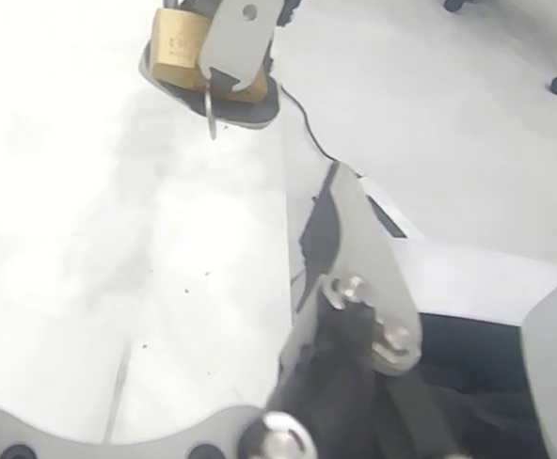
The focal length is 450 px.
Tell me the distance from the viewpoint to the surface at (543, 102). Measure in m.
About 1.81 meters from the camera.
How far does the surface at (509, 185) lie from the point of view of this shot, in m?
Close to 1.51 meters.
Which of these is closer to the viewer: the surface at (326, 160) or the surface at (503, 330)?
Going with the surface at (503, 330).
